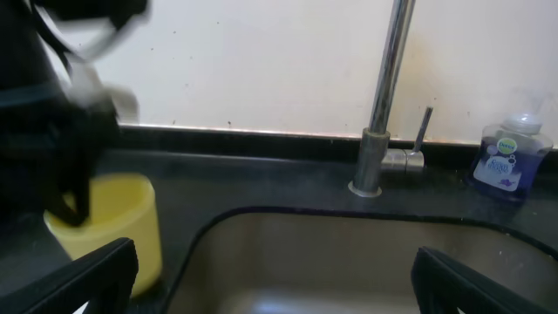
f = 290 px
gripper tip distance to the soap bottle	42.7 cm
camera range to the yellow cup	21.3 cm
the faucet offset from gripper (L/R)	11.6 cm right
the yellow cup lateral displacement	12.6 cm left
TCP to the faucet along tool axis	25.7 cm
